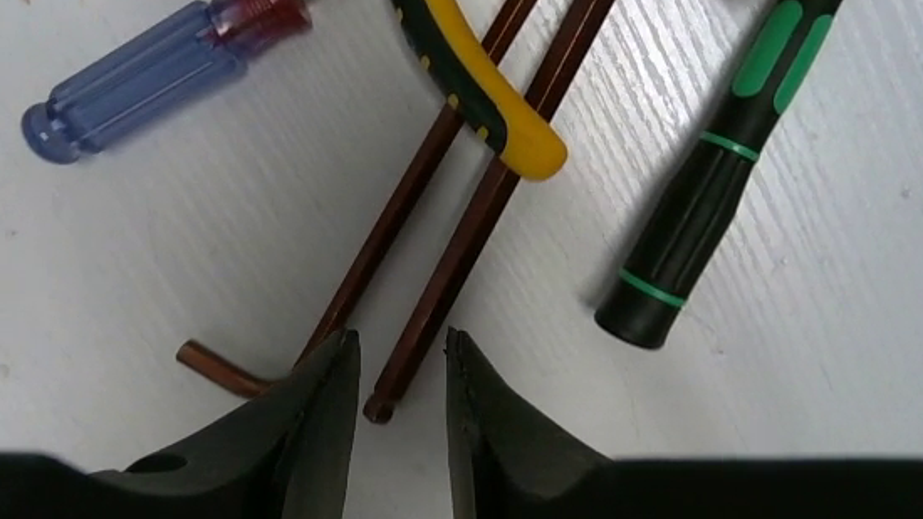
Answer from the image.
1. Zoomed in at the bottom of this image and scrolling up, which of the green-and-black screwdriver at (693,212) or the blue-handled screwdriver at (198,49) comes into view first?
the green-and-black screwdriver
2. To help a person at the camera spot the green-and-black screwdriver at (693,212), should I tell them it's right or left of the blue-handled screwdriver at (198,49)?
right
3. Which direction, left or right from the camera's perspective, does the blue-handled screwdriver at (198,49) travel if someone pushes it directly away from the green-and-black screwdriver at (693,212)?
left
